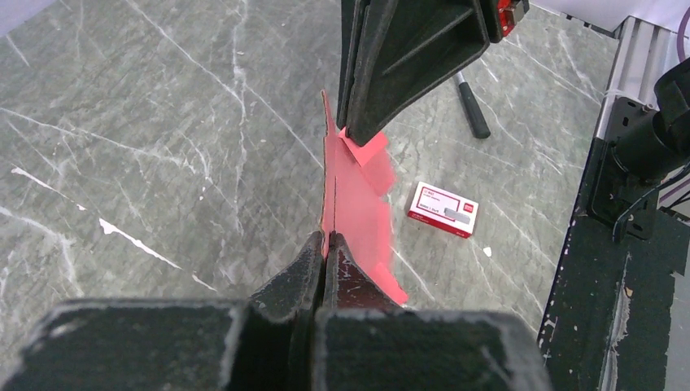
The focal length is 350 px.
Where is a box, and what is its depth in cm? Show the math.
Pixel: (439, 208)
Opposite edges: (413, 198), (474, 222)
Apparent size = √((474 - 413)² + (222 - 198)²) = 66 px
True size ≈ 6.8 cm
Depth = focal length × true size / apparent size = 350 × 6.8 / 66 = 36.1 cm
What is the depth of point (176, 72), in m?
0.433
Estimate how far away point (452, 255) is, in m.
0.364
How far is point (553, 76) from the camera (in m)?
0.489
